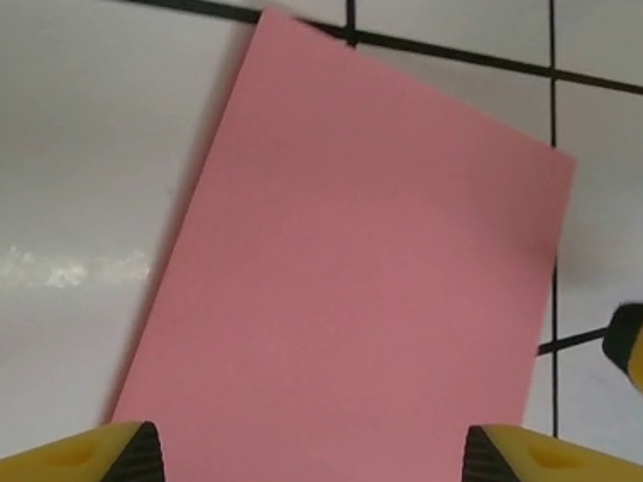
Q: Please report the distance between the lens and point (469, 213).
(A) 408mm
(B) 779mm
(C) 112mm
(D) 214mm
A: D
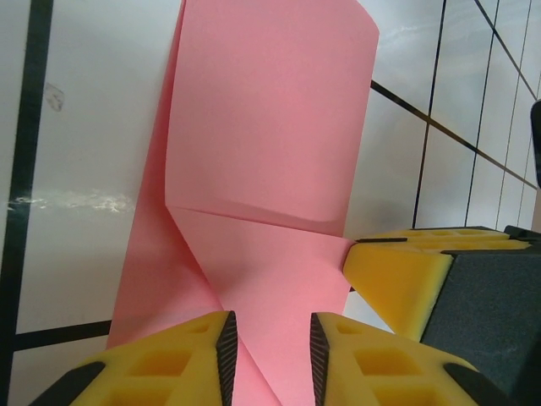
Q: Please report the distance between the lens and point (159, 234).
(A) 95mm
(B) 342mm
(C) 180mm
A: A
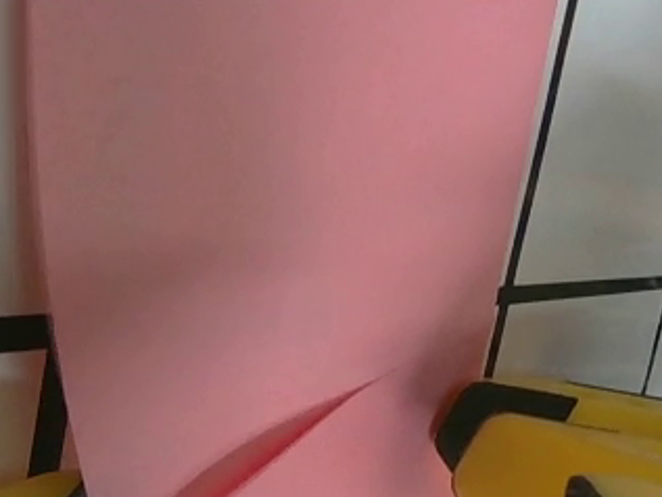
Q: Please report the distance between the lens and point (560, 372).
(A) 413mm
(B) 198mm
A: B
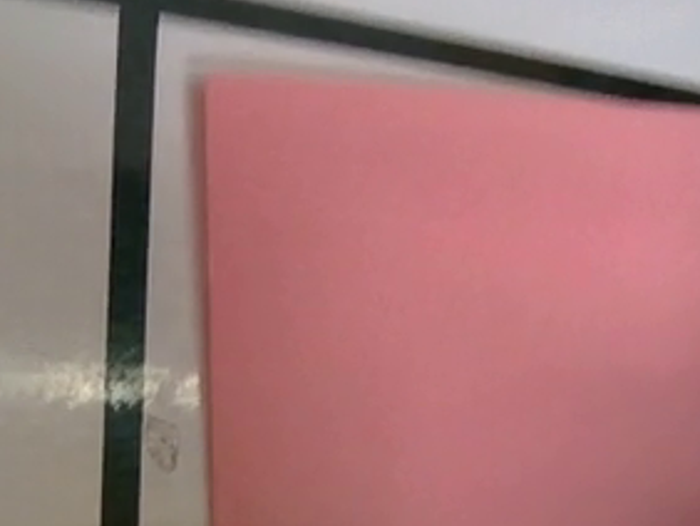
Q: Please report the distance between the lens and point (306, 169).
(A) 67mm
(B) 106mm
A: B
